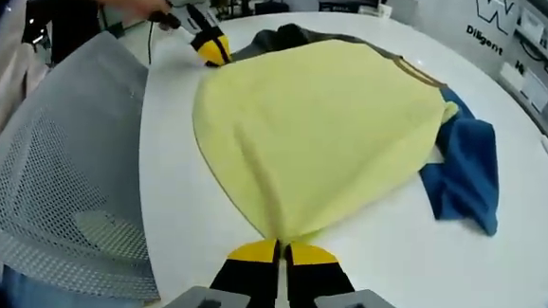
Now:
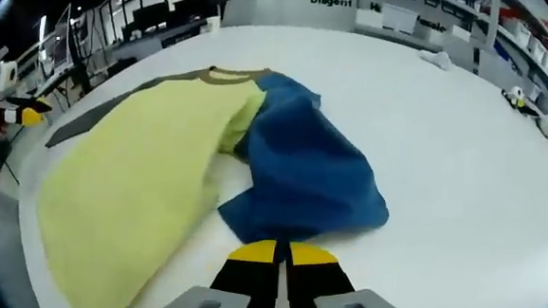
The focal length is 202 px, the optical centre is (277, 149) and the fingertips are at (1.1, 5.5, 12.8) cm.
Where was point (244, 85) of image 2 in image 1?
[432, 88]
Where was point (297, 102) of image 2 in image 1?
[485, 126]
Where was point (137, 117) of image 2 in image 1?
[330, 65]
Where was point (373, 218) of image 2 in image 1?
[490, 229]
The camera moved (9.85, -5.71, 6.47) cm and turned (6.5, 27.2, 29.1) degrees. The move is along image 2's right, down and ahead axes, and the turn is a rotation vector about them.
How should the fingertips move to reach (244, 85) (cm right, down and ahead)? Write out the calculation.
In image 1: (432, 88)
Lens distortion: too large to triangulate
Depth ≈ 30.4 cm
Right of the camera ≈ -5.3 cm
Down from the camera ≈ -10.0 cm
Offset = (right, down, depth) - fingertips = (-5.3, -10.0, 30.4) - (1.1, 5.5, 12.8) = (-6.4, -15.5, 17.6) cm
Between the fingers? no
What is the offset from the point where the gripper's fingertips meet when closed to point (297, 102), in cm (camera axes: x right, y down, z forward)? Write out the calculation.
In image 1: (485, 126)
Lens distortion: too large to triangulate
Depth ≈ 15.8 cm
Right of the camera = (x - centre x) * depth / focal length = (297 - 277) * 15.8 / 202 = 1.6 cm
Down from the camera = (y - centre y) * depth / focal length = (102 - 149) * 15.8 / 202 = -3.7 cm
Offset = (right, down, depth) - fingertips = (1.6, -3.7, 15.8) - (1.1, 5.5, 12.8) = (0.5, -9.2, 3.0) cm
Between the fingers? no
